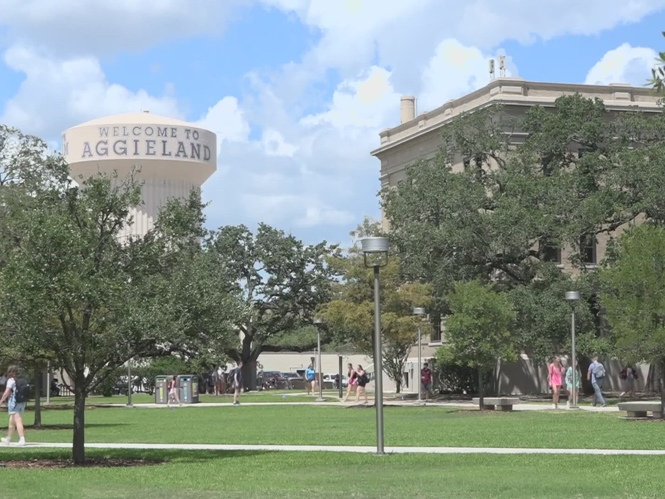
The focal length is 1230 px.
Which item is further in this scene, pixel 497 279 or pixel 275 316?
pixel 275 316

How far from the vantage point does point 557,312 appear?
4584cm

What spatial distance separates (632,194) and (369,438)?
26.0 meters

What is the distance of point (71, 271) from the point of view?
18890mm

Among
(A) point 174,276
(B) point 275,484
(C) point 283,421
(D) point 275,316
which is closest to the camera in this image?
(B) point 275,484

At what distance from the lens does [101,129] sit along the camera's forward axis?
67.7 meters

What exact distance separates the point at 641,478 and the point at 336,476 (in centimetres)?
409

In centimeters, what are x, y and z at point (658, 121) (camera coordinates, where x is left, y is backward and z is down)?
(-1320, -4953, -519)

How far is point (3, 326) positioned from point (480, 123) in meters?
34.5

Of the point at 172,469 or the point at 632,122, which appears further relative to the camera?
the point at 632,122

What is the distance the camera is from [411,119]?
6941 cm

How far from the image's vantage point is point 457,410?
3728cm

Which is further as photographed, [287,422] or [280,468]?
[287,422]

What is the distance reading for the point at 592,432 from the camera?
1004 inches

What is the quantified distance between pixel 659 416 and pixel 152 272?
15.7 meters

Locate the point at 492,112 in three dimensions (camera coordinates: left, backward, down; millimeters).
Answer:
(-6772, -51950, -5812)

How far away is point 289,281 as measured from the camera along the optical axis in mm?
73647

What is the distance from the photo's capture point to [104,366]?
20076 millimetres

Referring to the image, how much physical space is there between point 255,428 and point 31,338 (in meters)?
11.4

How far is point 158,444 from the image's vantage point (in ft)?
78.8

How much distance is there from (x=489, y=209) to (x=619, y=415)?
1874 centimetres

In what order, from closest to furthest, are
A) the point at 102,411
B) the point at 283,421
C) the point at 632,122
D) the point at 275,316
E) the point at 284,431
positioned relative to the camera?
the point at 284,431, the point at 283,421, the point at 102,411, the point at 632,122, the point at 275,316

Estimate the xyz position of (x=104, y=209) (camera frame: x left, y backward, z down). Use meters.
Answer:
(3.70, -19.92, -0.66)
